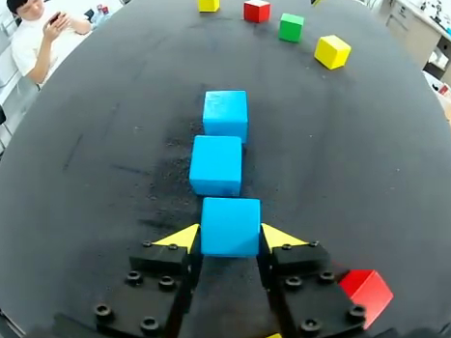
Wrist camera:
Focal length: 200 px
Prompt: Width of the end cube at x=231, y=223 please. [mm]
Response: Roughly 32 mm.

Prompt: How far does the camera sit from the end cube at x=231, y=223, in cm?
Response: Around 10.0 cm.

